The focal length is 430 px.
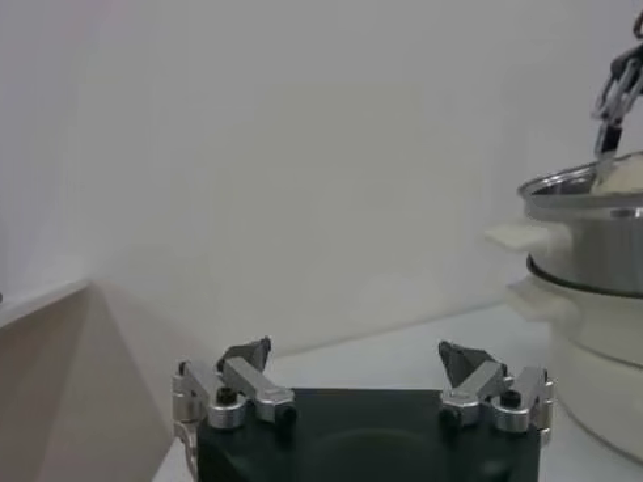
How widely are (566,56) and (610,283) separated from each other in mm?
491

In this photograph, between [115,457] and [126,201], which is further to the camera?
[115,457]

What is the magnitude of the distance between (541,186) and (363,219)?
11.47 inches

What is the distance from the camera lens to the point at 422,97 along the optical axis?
0.658m

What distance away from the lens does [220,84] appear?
0.661 meters

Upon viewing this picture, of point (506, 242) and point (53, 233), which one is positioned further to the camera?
point (53, 233)

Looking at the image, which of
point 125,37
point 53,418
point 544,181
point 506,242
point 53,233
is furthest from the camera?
point 53,418

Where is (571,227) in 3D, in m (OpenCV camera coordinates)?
(0.192, -0.010, 0.320)

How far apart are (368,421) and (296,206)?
1.844 ft

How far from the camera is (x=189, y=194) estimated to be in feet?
2.281

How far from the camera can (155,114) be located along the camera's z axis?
2.207ft

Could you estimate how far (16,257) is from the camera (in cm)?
72.6

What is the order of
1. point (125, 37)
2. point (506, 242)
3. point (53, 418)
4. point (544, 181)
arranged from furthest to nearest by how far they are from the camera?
point (53, 418) → point (125, 37) → point (544, 181) → point (506, 242)

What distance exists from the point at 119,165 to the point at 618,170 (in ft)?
2.193

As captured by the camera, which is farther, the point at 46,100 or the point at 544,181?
the point at 46,100

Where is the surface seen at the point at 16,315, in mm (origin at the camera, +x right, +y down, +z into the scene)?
(-398, 97, 575)

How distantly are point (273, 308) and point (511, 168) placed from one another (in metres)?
0.450

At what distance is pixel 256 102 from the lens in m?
0.665

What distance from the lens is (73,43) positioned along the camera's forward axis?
0.656m

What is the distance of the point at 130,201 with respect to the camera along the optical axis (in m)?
0.700

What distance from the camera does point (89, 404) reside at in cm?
77.9

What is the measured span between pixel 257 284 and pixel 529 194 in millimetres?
465

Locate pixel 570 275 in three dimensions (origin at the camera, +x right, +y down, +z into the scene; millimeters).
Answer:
(201, 28, 337)
